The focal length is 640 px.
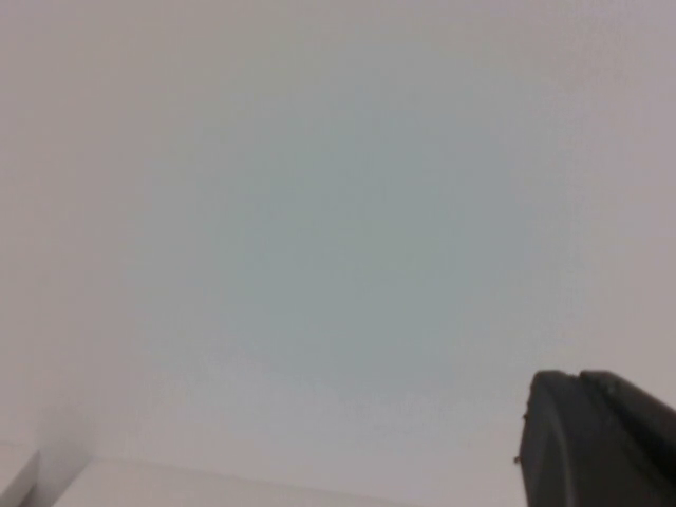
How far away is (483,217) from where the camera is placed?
0.561 metres

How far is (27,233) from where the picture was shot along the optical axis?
588 millimetres

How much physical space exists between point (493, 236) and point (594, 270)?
94 mm

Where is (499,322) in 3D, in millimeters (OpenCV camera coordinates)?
(144, 58, 585)

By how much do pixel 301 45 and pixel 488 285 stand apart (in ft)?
0.864

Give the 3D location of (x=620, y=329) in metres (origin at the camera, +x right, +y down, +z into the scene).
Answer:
(0.251, 0.062, 0.581)

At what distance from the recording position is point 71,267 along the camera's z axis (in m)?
0.594

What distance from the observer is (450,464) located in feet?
2.041

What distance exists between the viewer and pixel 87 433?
0.635 m

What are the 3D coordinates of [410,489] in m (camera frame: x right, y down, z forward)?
(0.068, 0.225, 0.630)

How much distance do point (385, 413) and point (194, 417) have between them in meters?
0.184

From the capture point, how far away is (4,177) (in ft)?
1.892

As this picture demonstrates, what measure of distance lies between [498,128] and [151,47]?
0.978 ft

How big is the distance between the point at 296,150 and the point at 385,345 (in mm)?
197

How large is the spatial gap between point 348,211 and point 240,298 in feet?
0.424

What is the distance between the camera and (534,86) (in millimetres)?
532

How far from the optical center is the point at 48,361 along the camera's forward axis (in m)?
0.618

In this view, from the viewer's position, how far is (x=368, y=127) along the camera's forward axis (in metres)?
0.547
